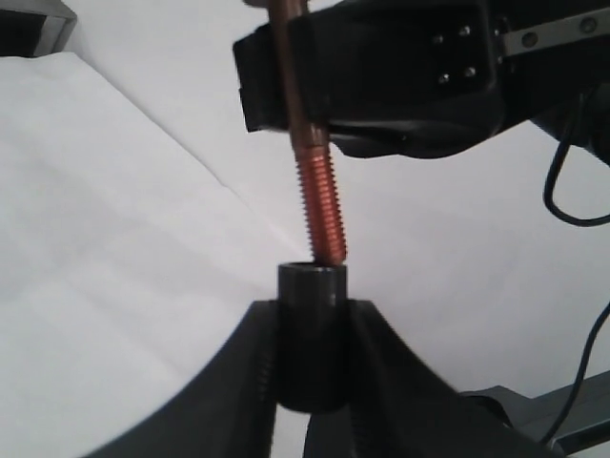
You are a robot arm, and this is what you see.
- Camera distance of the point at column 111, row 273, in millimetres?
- Estimated at 501 millimetres.
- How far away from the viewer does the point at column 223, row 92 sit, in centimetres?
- 74.9 centimetres or so.
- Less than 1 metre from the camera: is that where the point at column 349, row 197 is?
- yes
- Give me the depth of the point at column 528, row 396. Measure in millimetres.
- It's 759 millimetres away.
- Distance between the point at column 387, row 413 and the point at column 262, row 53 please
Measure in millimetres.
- About 86 millimetres.
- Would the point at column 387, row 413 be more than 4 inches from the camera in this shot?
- no
